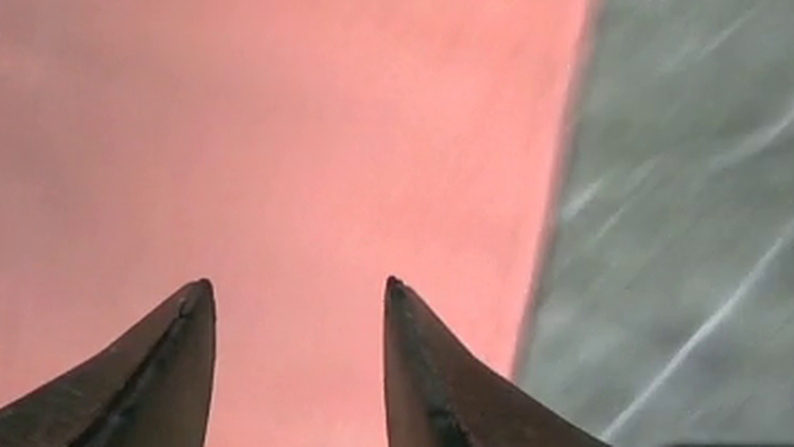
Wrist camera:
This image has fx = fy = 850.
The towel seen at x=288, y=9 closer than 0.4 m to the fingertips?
Yes

